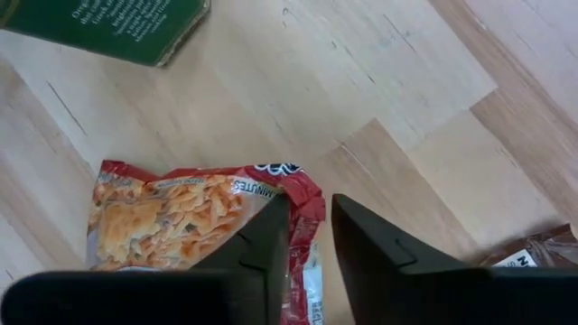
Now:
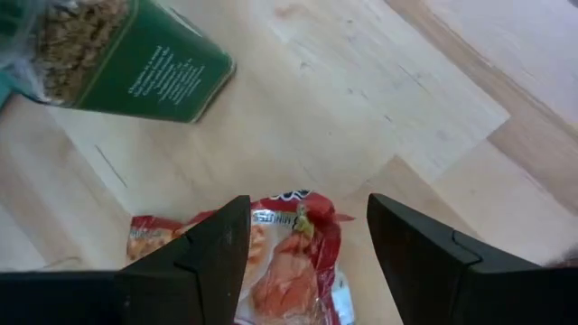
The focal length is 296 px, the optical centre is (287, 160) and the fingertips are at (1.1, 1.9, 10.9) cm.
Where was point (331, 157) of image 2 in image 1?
[307, 116]
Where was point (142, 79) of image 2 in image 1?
[89, 3]
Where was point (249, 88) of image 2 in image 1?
[224, 33]
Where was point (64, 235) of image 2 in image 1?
[13, 179]
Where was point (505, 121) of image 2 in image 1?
[490, 91]
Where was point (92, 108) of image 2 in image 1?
[26, 30]
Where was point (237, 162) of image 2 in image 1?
[207, 115]
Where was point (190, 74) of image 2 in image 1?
[152, 6]
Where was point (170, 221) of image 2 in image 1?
[143, 171]
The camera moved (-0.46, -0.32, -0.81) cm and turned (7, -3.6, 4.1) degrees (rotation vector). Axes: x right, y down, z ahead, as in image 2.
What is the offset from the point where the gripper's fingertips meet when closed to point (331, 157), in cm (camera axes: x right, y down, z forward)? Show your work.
Match in image 1: (307, 116)
Lens distortion: small
Corrected for the turn = (307, 116) rotated by (-7, 3.6, -4.1) degrees = (324, 150)
Shift in x = 324 - 331 = -7 px, too small to triangulate
Estimated depth ≈ 14.5 cm
Right of the camera = (x - centre x) * depth / focal length = (331 - 287) * 14.5 / 296 = 2.2 cm
Down from the camera = (y - centre y) * depth / focal length = (157 - 160) * 14.5 / 296 = -0.1 cm
From the fingertips = (right, down, depth) - fingertips = (2.2, -0.1, 14.5) - (1.1, 1.9, 10.9) = (1.1, -2.0, 3.6) cm
Between the fingers? no
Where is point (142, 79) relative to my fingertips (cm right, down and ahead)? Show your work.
Match in image 1: (89, 3)
Lens distortion: small
Corrected for the turn = (89, 3) rotated by (-7, 3.6, -4.1) degrees = (115, 64)
Shift in x = 115 - 142 = -27 px
Pixels from centre = 115 - 287 = -172 px
Depth = (focal length * move right - pixels from centre * move ahead) / shift = (296 * (-0.46) - (-172) * (-0.81)) / (-27) = (-136.16 - 139.32) / (-27) = -275.48 / (-27) = 10.2 cm
Right of the camera = (x - centre x) * depth / focal length = (142 - 287) * 10.2 / 296 = -5.0 cm
Down from the camera = (y - centre y) * depth / focal length = (79 - 160) * 10.2 / 296 = -2.8 cm
From the fingertips = (right, down, depth) - fingertips = (-5.0, -2.8, 10.2) - (1.1, 1.9, 10.9) = (-6.1, -4.7, -0.7) cm
Between the fingers? no
